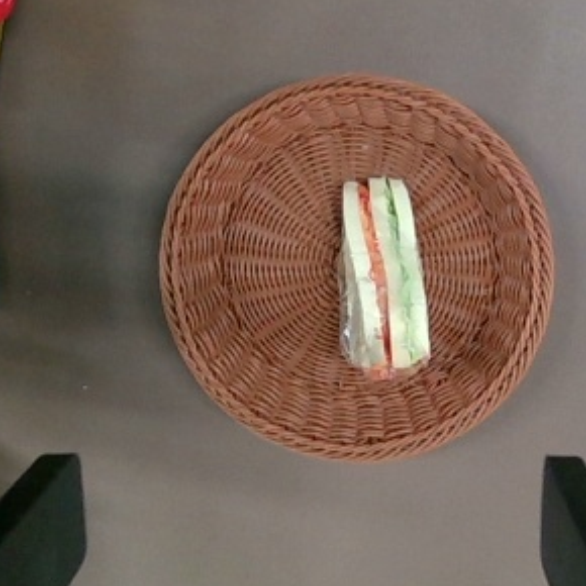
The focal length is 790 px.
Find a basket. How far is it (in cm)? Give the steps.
Position in the image: (231, 308)
Opposite edges: (160, 269), (552, 269)
Span in the image = 552 − 160 = 392 px
Real span ≈ 29.2 cm
Distance = focal length × real span ÷ span in the image = 790 × 29.2 ÷ 392 = 58.8 cm
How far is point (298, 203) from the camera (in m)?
0.618
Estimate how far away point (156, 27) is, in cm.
61.7
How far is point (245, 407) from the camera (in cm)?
60.7
